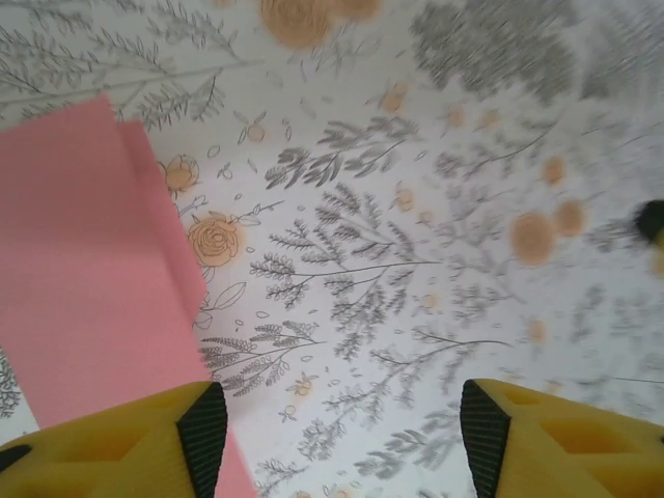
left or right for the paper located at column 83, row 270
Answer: left
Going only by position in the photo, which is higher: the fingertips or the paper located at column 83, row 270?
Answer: the paper located at column 83, row 270
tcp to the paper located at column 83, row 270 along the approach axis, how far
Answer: around 3.6 inches
